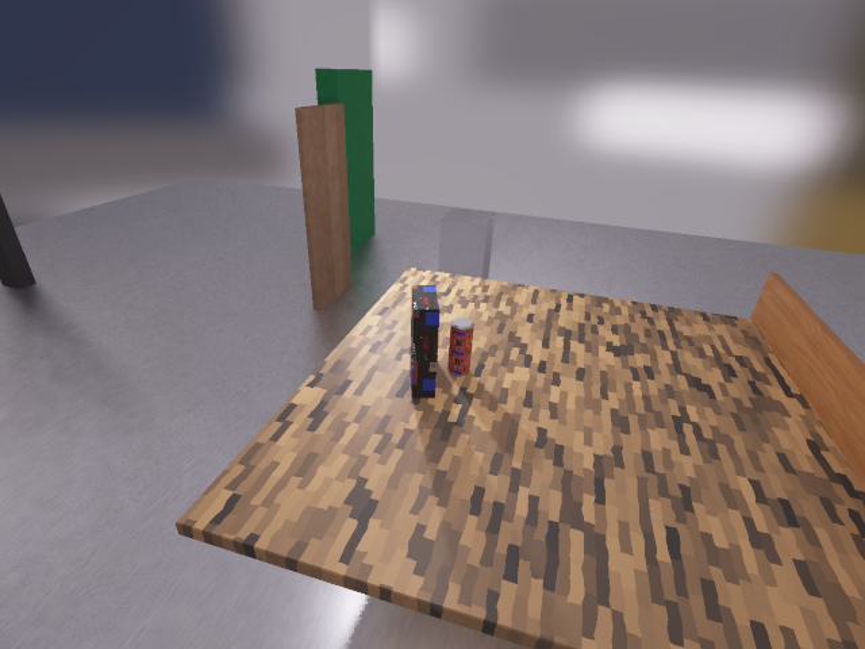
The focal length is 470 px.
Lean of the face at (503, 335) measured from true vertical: 90°
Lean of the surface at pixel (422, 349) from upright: 0°
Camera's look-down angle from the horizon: 29°
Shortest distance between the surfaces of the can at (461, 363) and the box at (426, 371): 3.8 cm
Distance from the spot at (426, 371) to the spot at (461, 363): 12.2 cm
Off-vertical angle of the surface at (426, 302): 89°
